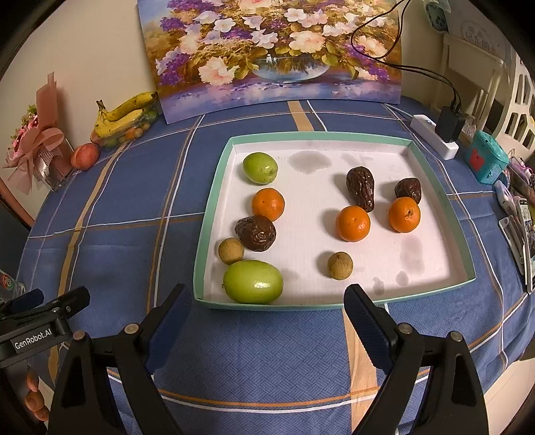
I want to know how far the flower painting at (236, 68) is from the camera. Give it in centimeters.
32.9 cm

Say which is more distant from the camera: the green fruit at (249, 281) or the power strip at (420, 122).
the power strip

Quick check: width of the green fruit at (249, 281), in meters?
0.048 m

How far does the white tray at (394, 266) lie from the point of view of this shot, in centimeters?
17.9 cm

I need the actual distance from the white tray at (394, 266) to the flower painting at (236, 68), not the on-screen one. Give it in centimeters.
44.8 cm

